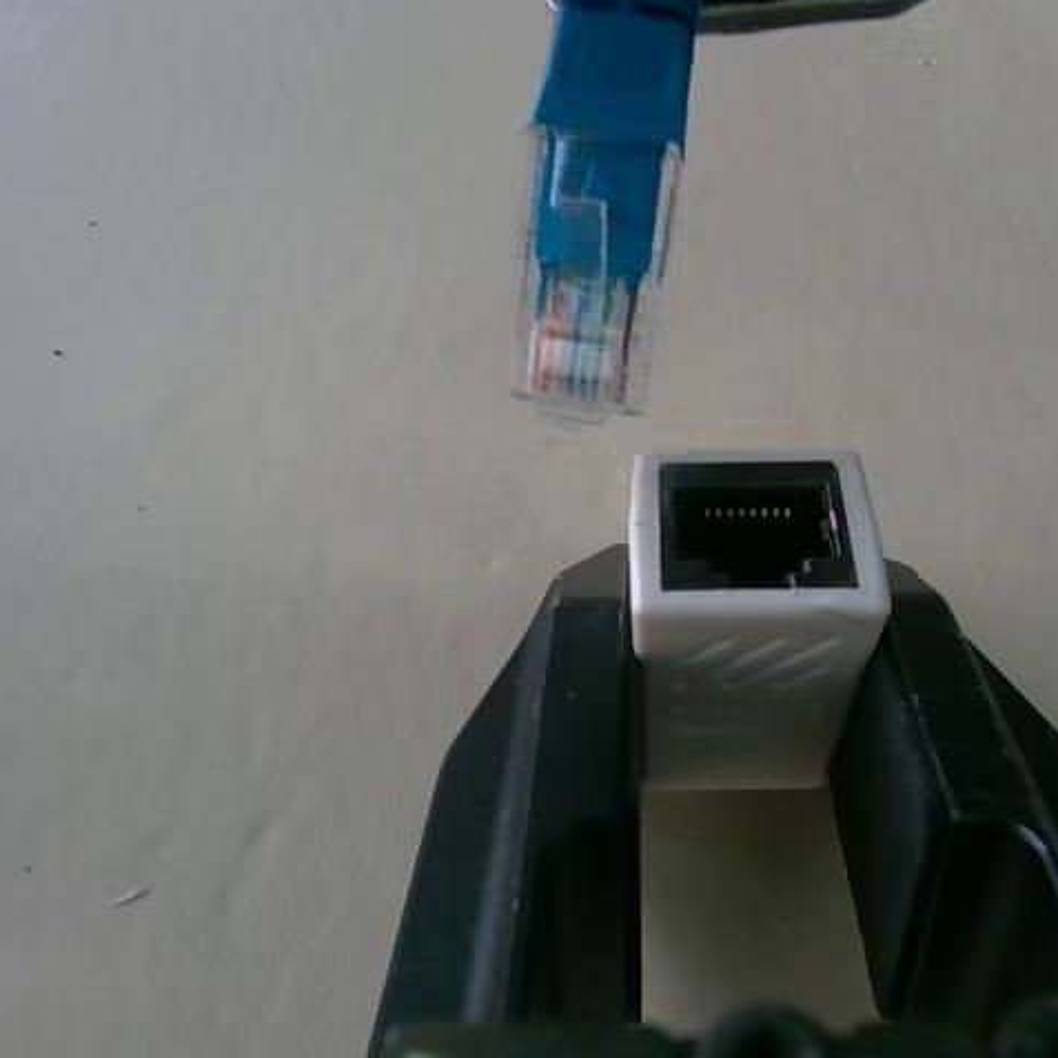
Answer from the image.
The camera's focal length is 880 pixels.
The breadth of the white coupler is about 2.0 cm.
The longest visible dimension of the white coupler is 3.2 cm.
